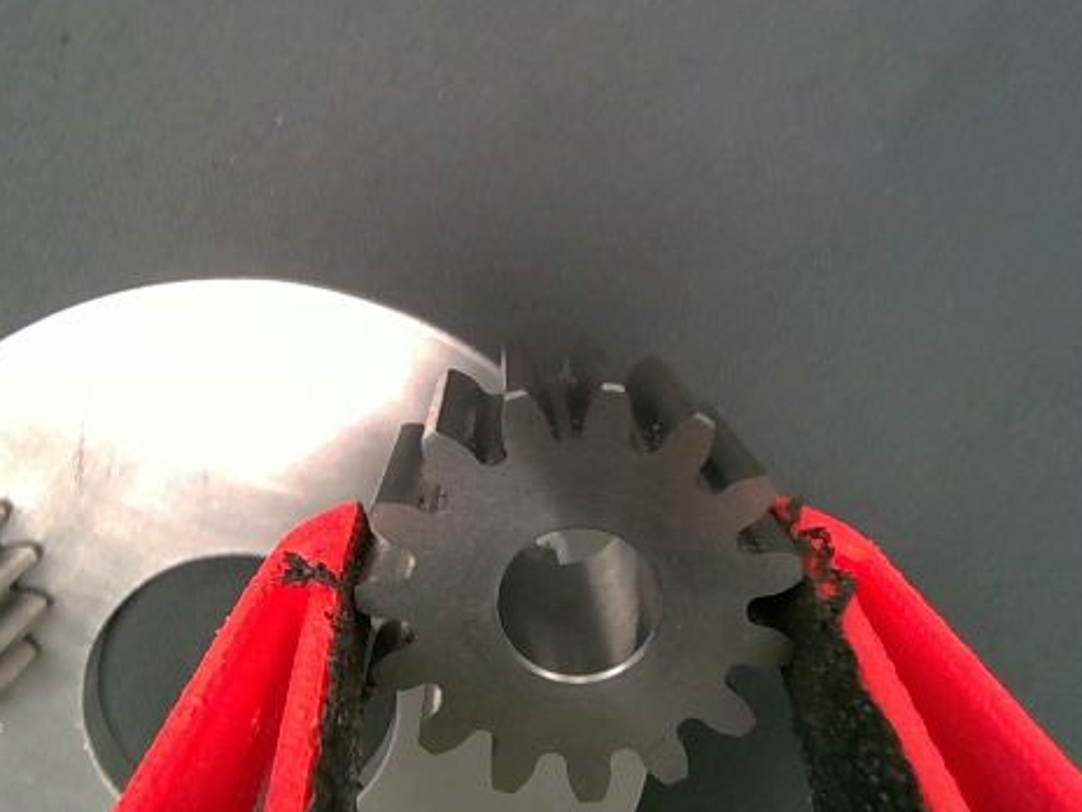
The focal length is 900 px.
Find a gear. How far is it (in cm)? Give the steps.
Pixel: (623, 640)
Opposite edges: (559, 754), (605, 371)
Size in pixels = √((605 - 559)² + (754 - 371)²) = 386 px
Real size ≈ 3.7 cm
Depth = focal length · real size / size in pixels = 900 · 3.7 / 386 = 8.6 cm
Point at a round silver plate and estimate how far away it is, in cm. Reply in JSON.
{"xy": [162, 425], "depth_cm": 13.8}
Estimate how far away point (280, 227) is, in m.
0.144
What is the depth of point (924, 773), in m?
0.063
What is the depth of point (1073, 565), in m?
0.162
